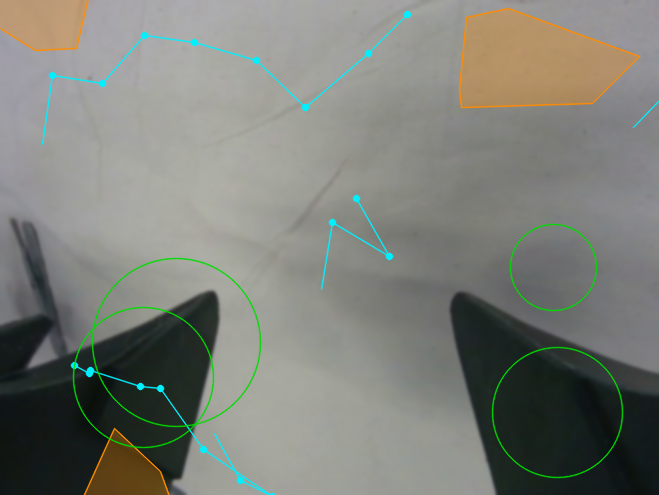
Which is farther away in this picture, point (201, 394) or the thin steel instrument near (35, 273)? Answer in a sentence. The thin steel instrument near (35, 273) is further away.
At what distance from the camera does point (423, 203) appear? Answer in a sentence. Its depth is about 6.5 inches.
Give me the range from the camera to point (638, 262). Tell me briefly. About 5.3 inches.
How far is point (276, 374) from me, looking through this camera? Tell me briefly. 9.3 inches or so.
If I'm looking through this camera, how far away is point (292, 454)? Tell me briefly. Close to 9.8 inches.
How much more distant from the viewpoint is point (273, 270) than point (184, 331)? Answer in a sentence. Point (273, 270) is 3.7 inches farther back.
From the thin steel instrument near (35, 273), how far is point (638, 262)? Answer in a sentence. They're about 15.7 inches apart.
